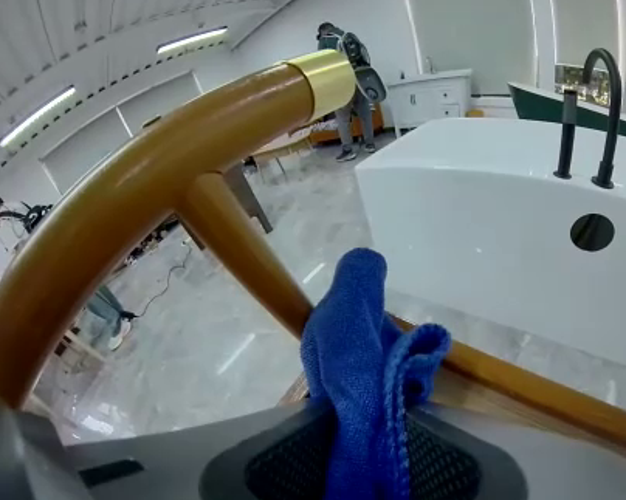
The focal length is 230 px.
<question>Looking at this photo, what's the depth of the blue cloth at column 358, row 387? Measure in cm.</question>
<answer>8.2 cm</answer>
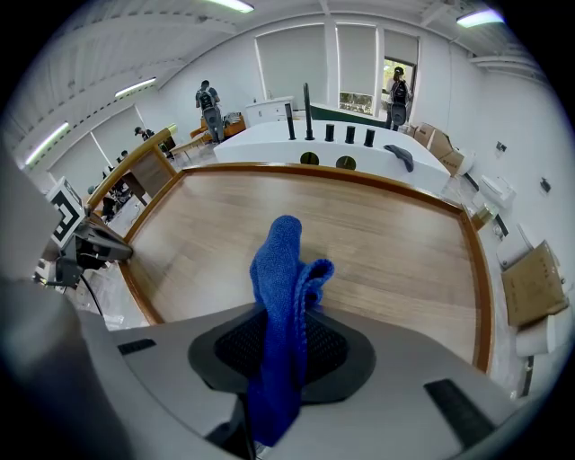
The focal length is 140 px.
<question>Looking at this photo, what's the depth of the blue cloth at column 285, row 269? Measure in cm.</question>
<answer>9.9 cm</answer>
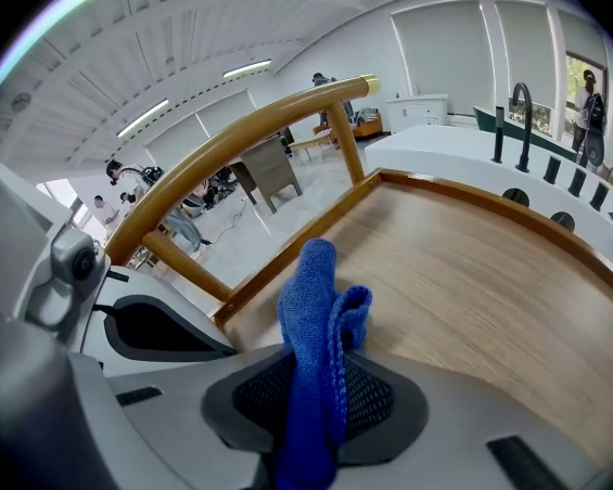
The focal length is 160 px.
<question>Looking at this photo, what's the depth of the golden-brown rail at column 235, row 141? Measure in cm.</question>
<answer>12.8 cm</answer>
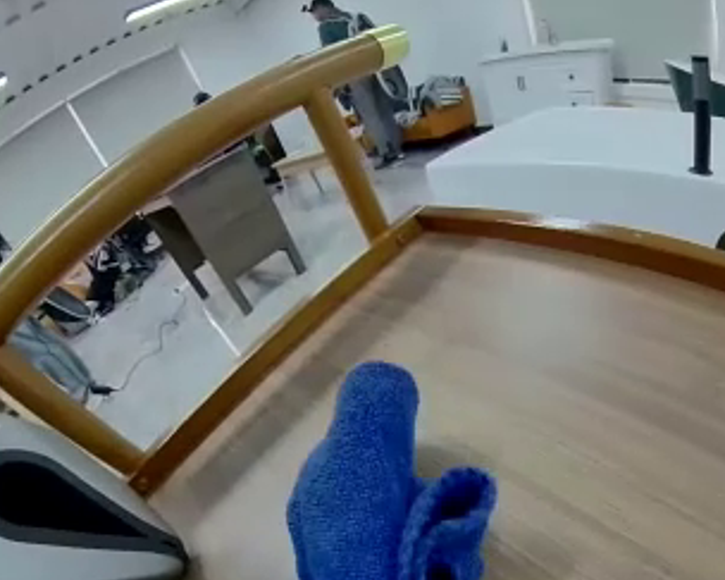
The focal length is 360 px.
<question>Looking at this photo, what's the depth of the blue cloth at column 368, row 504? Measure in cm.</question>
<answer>8.6 cm</answer>
